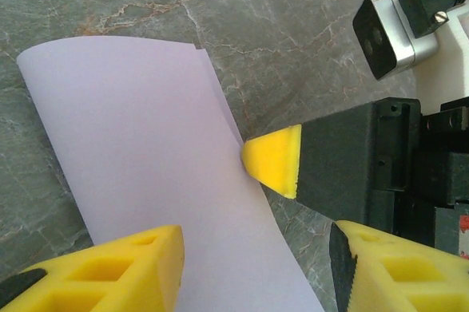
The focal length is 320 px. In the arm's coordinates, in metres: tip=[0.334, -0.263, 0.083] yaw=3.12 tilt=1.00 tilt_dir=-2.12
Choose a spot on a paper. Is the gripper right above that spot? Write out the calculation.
Paper: pixel (145, 138)
Going straight down, the gripper lands at: (165, 240)
Offset right in the picture ≈ -0.016 m
Offset up in the picture ≈ 0.045 m
Picture right, in the arm's axes = (cos(yaw), sin(yaw)) = (cos(3.12), sin(3.12)) = (-1.000, 0.022)
Picture up, in the arm's axes = (-sin(yaw), cos(yaw)) = (-0.022, -1.000)
Move = offset right × picture right + offset up × picture up = -0.016 × (-1.000, 0.022) + 0.045 × (-0.022, -1.000) = (0.015, -0.045) m
Target = tip + move = (0.334, -0.263) + (0.015, -0.045) = (0.349, -0.308) m
Length of the move = √(0.015² + (-0.045)²) = 0.047 m
Lined up (within 0.02 m)? 0.047 ≥ 0.02, so no
